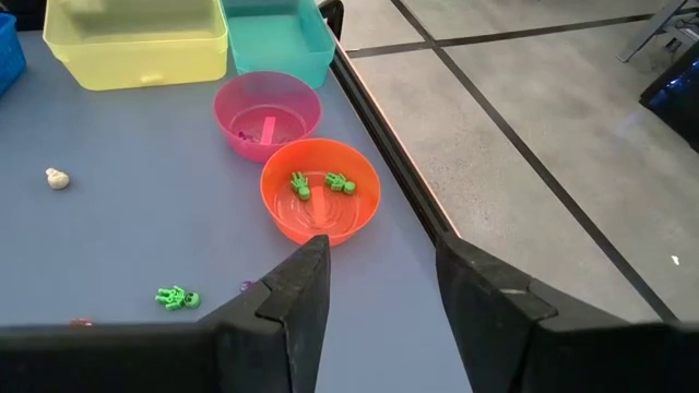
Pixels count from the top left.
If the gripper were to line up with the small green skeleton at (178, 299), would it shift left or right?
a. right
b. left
b
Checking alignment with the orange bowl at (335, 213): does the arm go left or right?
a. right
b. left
b
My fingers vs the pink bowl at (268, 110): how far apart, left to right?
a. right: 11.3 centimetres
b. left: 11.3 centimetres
b
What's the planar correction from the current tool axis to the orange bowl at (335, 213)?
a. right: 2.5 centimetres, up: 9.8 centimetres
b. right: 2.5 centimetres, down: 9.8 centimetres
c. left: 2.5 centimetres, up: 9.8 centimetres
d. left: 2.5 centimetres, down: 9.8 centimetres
d
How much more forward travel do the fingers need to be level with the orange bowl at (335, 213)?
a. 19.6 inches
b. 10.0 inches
b
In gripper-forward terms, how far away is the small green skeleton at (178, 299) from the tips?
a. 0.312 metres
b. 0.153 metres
b
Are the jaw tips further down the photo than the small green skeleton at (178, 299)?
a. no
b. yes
a
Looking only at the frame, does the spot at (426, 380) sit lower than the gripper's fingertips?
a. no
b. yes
b
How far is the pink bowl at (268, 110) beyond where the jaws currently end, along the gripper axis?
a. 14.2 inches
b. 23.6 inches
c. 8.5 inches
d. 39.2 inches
a
